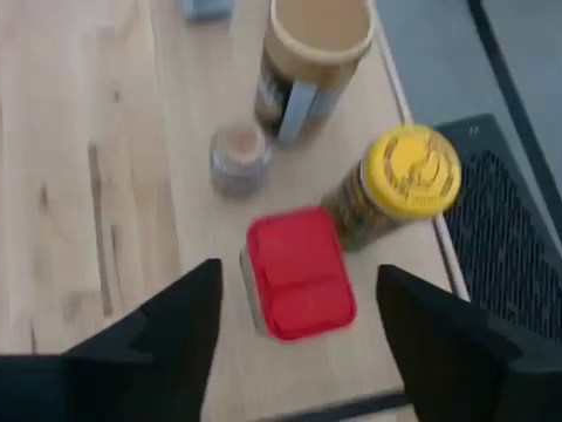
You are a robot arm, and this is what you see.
point [383, 127] camera distance (cm) = 32.0
red box in view = Yep
yellow-lidded jar (x, y) = [404, 176]
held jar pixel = Can't see any held jar
point [152, 284] range from camera (cm) = 39.7
